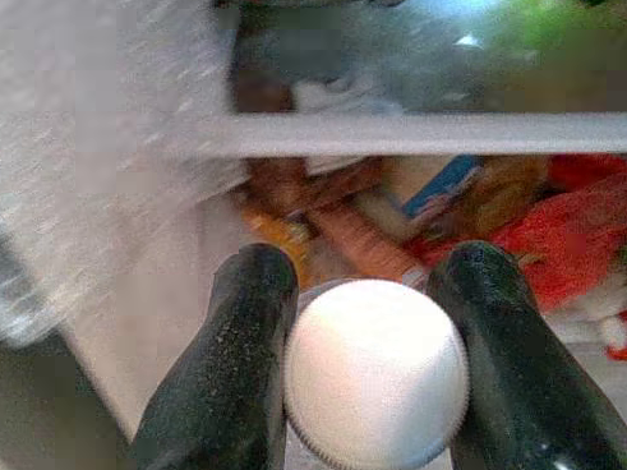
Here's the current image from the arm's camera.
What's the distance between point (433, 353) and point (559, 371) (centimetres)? 1.7cm
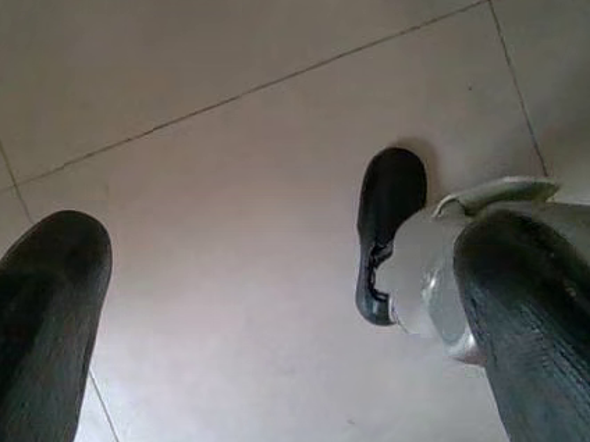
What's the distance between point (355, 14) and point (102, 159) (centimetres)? 32.2cm
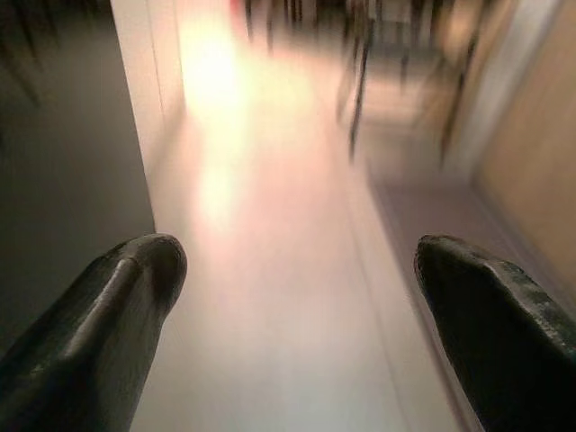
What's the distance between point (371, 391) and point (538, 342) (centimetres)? 85.3cm
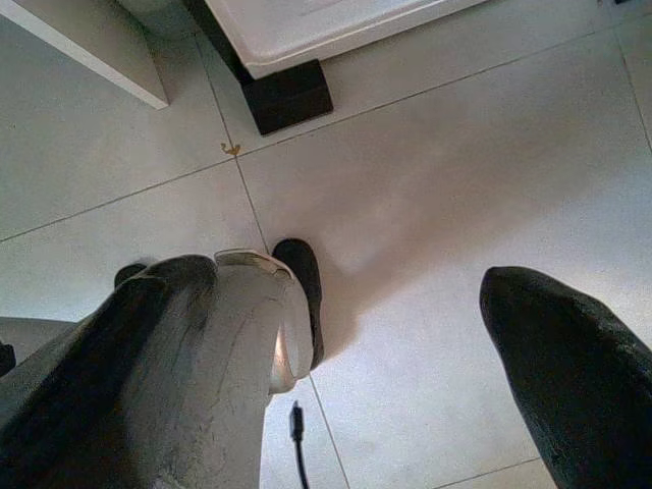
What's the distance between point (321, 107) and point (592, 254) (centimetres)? 45.4cm
